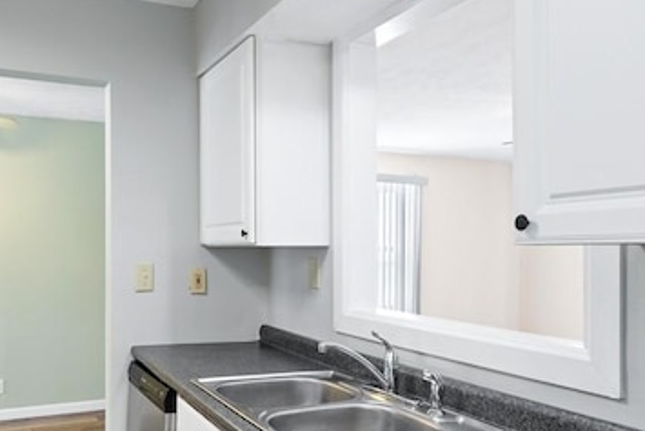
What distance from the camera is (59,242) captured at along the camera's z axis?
4.26m

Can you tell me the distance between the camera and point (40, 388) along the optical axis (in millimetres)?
4128

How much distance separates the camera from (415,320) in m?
1.79

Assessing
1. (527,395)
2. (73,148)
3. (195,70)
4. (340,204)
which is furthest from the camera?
(73,148)

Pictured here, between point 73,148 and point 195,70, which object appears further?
point 73,148

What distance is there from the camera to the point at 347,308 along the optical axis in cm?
204

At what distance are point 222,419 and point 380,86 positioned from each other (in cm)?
260

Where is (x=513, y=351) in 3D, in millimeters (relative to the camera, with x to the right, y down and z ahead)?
(433, 317, 1382)

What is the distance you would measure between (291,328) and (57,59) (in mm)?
1447

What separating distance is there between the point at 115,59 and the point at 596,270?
198 cm

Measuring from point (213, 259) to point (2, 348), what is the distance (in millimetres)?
2518

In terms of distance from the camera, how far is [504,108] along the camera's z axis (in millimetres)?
4037

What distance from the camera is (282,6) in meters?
1.82

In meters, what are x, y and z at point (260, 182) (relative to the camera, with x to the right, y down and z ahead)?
(-0.22, -0.11, 2.04)

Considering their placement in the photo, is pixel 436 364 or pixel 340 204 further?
pixel 340 204

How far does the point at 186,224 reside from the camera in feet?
8.18

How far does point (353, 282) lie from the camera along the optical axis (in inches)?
81.0

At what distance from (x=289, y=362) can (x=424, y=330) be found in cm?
63

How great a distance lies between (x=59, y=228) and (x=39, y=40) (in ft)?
7.72

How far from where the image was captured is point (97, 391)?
4.33 meters

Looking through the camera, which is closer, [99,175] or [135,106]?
[135,106]

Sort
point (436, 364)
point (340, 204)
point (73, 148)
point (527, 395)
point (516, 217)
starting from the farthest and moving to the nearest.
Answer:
1. point (73, 148)
2. point (340, 204)
3. point (436, 364)
4. point (527, 395)
5. point (516, 217)

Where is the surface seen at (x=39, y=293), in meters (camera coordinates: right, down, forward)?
(-2.16, 0.59, 4.17)
